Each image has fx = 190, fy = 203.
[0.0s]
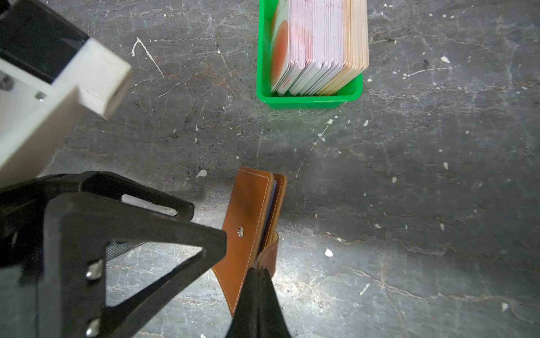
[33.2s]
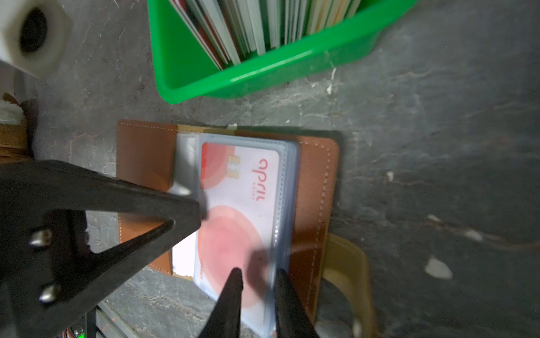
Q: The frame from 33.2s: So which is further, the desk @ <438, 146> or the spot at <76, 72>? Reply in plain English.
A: Between the spot at <76, 72> and the desk @ <438, 146>, the one that lies farther from the camera is the spot at <76, 72>.
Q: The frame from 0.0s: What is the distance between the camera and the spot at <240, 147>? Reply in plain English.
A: The distance from the camera to the spot at <240, 147> is 21.9 centimeters.
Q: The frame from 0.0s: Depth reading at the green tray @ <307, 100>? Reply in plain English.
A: The green tray @ <307, 100> sits 17.4 centimeters from the camera.
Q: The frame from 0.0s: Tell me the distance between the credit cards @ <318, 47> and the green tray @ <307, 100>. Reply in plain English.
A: The credit cards @ <318, 47> and the green tray @ <307, 100> sit about 4.2 centimeters from each other.
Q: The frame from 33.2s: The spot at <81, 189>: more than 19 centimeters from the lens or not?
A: No.
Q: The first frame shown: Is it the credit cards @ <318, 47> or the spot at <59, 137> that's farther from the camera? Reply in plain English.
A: Comparing how far the credit cards @ <318, 47> and the spot at <59, 137> are from the camera, the farther is the credit cards @ <318, 47>.
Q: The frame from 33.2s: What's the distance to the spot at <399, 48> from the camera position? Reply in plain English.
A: The estimated depth of the spot at <399, 48> from the camera is 7.4 centimeters.
